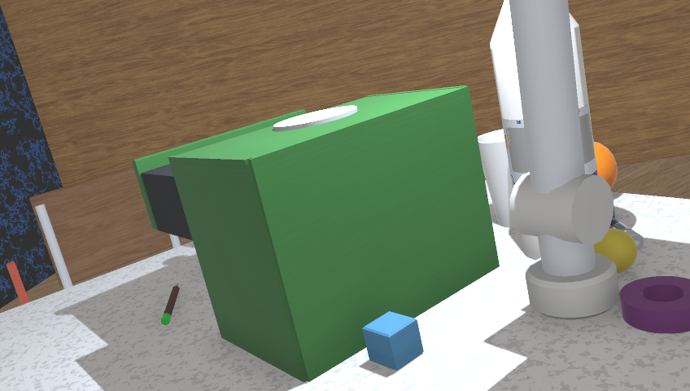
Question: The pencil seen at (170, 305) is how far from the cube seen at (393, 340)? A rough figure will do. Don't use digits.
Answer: fourteen inches

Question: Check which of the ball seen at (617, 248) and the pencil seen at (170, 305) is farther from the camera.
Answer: the pencil

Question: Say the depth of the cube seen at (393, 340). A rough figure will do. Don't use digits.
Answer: twenty inches

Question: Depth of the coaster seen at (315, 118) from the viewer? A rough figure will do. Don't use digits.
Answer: twenty-four inches

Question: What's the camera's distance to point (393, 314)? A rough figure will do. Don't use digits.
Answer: twenty-one inches

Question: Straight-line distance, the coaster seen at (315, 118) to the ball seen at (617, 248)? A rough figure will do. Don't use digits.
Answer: twelve inches

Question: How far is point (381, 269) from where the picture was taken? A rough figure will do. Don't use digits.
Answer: twenty-three inches

